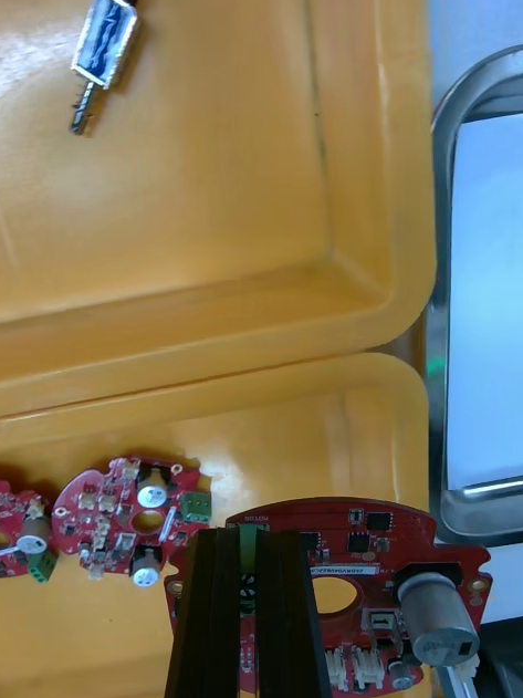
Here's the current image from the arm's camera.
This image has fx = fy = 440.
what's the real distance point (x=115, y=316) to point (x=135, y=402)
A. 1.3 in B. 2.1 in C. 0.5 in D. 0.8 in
B. 2.1 in
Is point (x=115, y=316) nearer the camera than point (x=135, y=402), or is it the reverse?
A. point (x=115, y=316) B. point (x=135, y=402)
B. point (x=135, y=402)
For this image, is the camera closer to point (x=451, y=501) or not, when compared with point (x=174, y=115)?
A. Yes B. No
B. No
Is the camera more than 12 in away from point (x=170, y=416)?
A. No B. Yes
A. No
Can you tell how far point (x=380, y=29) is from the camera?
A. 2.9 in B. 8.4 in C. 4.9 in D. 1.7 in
C. 4.9 in
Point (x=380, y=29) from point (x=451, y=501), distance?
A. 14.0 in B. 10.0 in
B. 10.0 in
